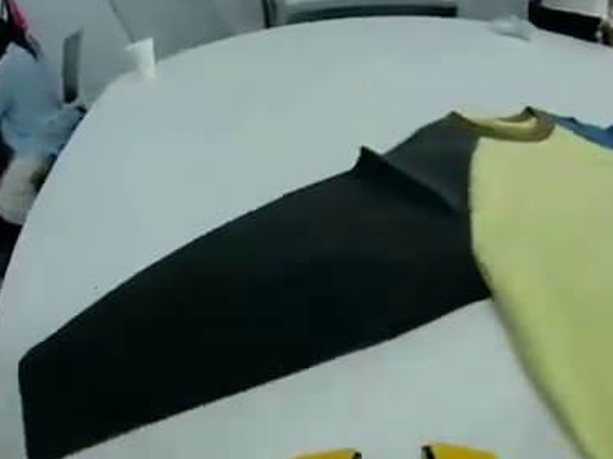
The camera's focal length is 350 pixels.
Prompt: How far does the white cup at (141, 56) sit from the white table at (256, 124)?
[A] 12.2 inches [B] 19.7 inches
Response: B

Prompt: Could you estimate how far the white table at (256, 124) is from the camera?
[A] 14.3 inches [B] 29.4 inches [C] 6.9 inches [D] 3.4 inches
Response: A

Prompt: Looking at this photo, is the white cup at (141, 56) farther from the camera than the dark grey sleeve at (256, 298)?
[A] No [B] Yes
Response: B

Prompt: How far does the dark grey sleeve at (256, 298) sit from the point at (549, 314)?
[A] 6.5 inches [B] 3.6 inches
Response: A

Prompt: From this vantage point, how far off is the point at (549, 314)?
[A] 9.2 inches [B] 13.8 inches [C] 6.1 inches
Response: C

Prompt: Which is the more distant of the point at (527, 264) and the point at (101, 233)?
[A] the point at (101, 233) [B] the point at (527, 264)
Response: A

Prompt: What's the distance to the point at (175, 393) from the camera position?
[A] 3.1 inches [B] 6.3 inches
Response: B

